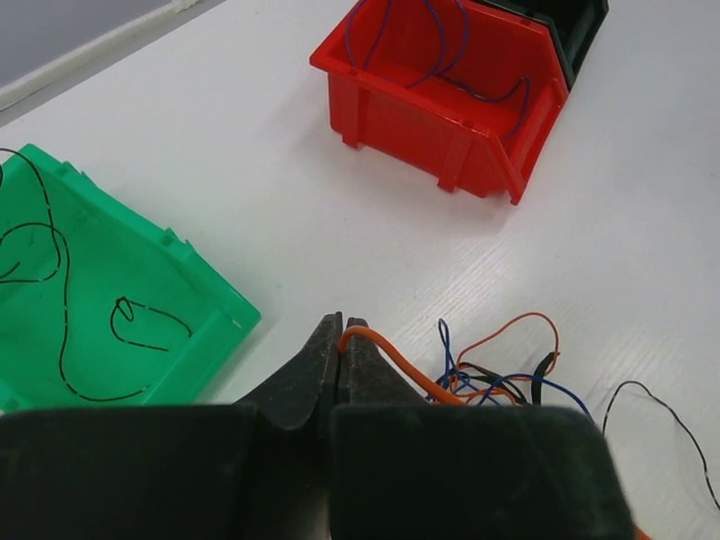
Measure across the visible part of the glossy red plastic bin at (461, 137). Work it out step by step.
Real span ≈ 18.3 cm
Opposite edges: (332, 32), (548, 132)
Span in pixels = √((548 − 332)² + (132 − 32)²) = 238 px
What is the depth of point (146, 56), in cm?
41.6
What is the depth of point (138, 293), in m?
0.318
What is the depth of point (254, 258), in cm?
33.7
